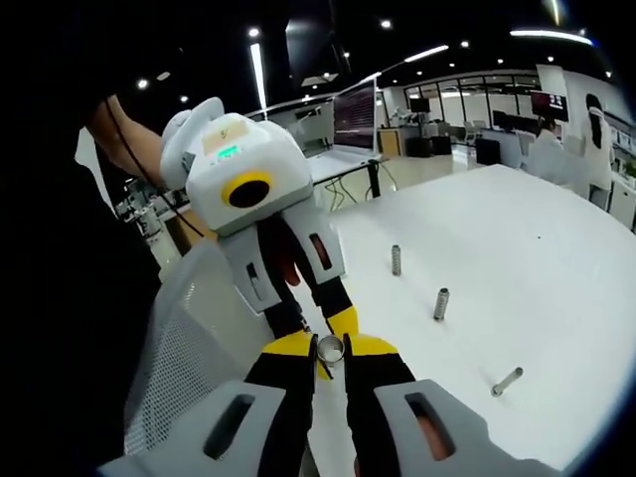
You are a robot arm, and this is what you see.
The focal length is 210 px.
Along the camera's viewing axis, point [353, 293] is 13.6in out.
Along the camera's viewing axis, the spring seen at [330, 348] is 4.4in out.
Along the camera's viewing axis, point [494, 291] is 10.0in out.
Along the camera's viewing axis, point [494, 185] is 22.9in out.
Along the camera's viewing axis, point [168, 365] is 5.8in out.
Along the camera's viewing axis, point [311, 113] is 210.6in out.
